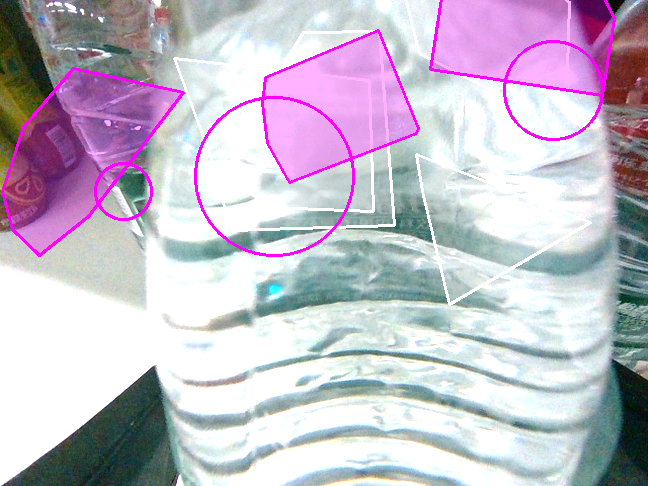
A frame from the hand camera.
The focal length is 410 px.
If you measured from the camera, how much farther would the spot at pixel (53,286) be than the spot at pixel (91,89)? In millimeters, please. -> 136 mm
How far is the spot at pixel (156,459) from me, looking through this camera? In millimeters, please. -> 77 mm
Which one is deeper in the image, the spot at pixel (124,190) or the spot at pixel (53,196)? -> The spot at pixel (53,196)
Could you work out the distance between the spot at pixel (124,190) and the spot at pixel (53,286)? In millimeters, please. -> 162 mm
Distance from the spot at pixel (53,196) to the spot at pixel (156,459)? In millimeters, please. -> 368 mm
